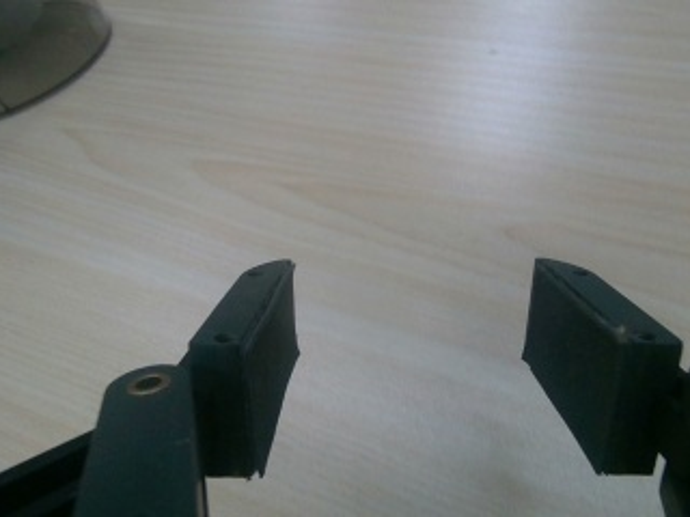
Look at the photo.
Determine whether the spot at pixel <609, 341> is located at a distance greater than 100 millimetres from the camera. no
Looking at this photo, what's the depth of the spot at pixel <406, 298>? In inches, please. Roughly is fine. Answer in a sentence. The estimated depth of the spot at pixel <406, 298> from the camera is 7 inches.
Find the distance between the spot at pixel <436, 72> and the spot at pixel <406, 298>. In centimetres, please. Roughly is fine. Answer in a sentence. The straight-line distance between the spot at pixel <436, 72> and the spot at pixel <406, 298> is 14 centimetres.
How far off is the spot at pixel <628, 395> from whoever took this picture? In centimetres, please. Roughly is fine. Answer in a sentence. The z-distance from the camera to the spot at pixel <628, 395> is 7 centimetres.
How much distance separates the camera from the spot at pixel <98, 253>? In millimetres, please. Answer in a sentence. Looking through the camera, the spot at pixel <98, 253> is about 204 millimetres away.
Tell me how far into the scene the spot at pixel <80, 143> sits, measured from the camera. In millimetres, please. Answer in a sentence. The spot at pixel <80, 143> has a depth from the camera of 250 millimetres.
